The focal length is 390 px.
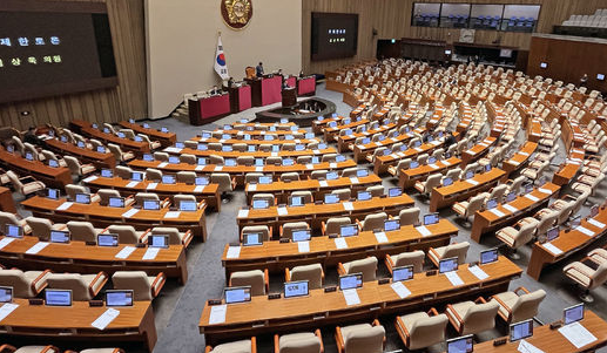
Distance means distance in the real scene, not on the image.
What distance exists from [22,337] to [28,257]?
1.60 metres

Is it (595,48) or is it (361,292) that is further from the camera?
(595,48)

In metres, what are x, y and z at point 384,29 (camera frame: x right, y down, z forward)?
(6.81, -12.14, 32.46)

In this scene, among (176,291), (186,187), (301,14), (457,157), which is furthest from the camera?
(301,14)

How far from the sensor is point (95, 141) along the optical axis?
1339 centimetres

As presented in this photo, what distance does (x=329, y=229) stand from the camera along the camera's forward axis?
7767 mm

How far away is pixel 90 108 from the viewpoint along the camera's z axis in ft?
55.9

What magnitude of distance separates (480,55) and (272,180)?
25920 millimetres

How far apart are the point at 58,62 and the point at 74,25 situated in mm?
1527

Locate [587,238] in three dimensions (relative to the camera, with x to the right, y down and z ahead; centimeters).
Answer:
(530, 116, 686)

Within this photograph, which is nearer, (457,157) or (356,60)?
(457,157)

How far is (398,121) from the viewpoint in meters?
16.6

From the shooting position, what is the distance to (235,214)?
391 inches

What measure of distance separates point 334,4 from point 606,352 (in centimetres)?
2674

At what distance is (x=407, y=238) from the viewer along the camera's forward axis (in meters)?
7.11

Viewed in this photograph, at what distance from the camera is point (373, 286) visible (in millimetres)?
5746

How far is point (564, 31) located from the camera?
22784mm

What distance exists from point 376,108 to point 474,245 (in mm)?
11367

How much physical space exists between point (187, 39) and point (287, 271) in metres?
15.7

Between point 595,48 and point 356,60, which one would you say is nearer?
point 595,48

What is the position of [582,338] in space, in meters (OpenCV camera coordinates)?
(3.55, 2.06, 4.64)

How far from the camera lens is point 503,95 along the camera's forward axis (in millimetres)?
20426

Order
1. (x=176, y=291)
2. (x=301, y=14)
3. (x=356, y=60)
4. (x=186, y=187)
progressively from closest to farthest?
(x=176, y=291), (x=186, y=187), (x=301, y=14), (x=356, y=60)
